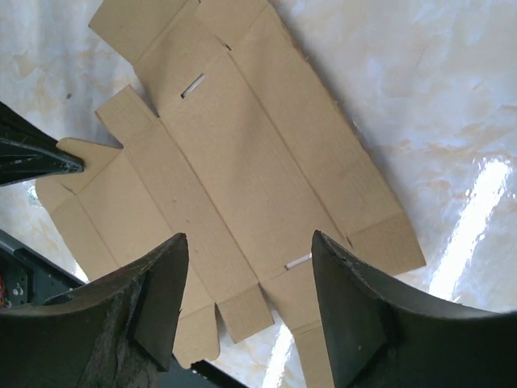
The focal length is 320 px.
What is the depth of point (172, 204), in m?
0.31
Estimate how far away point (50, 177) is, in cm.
34.3
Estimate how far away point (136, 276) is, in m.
0.09
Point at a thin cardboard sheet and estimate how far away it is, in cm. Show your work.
Location: (250, 162)
Endpoints: (96, 14), (330, 371)
Size in pixels = √((330 − 96)² + (371 − 14)²) = 427 px
True size ≈ 38.1 cm
Distance = focal length × true size ÷ size in pixels = 320 × 38.1 ÷ 427 = 28.6 cm
